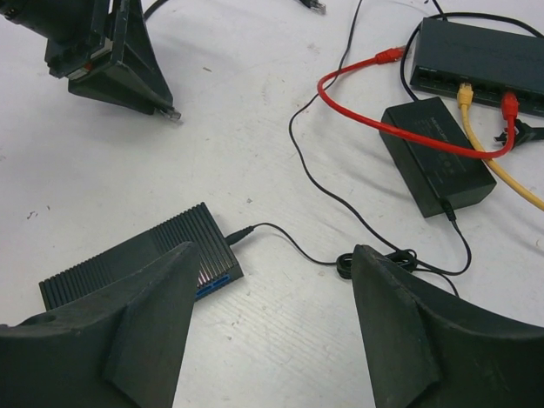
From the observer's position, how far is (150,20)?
19.20 inches

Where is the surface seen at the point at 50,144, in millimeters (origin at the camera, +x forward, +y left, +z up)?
(390, 227, 61)

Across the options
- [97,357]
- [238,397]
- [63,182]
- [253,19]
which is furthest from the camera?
[253,19]

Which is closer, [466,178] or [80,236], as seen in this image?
[466,178]

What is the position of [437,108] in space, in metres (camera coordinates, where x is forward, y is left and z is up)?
(0.351, -0.156, 0.090)

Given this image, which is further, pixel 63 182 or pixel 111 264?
pixel 63 182

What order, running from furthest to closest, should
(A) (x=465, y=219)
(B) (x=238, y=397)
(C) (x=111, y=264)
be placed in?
(A) (x=465, y=219) → (C) (x=111, y=264) → (B) (x=238, y=397)

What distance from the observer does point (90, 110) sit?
1.353 ft

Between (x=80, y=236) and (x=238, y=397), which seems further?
(x=80, y=236)

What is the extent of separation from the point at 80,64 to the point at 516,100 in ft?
1.337

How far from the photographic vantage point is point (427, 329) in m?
0.074

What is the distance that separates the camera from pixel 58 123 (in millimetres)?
403

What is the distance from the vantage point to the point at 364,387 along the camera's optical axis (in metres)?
0.269

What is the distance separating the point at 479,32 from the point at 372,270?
419 millimetres

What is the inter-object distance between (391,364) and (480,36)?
0.437 metres

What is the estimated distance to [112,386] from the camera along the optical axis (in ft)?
0.241

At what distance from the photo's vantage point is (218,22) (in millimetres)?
481

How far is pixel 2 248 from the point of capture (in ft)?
1.094

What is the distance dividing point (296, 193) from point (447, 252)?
0.465 ft

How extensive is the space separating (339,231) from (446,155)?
11.5 cm

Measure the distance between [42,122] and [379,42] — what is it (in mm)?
395

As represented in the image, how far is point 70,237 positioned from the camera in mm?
336

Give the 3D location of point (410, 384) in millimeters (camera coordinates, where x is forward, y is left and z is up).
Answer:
(84, -31, -41)
